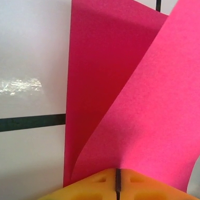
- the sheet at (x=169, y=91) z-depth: 3.8 inches
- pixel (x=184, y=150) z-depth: 4.6 inches
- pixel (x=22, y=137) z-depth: 2.7 inches
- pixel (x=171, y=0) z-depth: 4.3 inches
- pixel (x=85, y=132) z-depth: 3.3 inches
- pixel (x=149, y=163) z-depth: 4.2 inches
